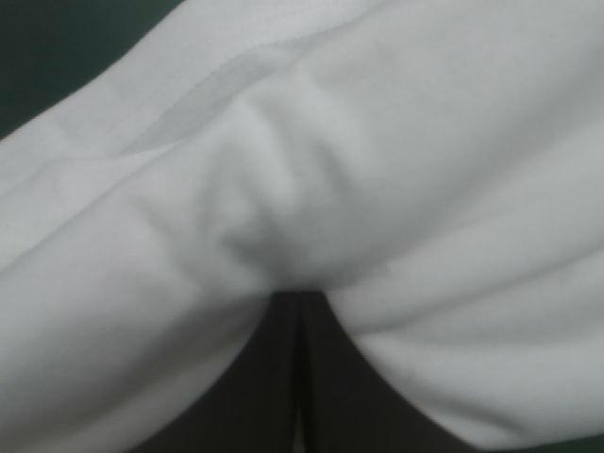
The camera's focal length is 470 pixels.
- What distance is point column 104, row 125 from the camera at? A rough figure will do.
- 13 centimeters
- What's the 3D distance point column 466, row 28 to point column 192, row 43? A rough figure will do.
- 7 centimeters
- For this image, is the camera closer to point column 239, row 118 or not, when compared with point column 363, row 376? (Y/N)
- N
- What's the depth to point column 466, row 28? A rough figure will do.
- 11 centimeters
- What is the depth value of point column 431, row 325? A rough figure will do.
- 12 centimeters
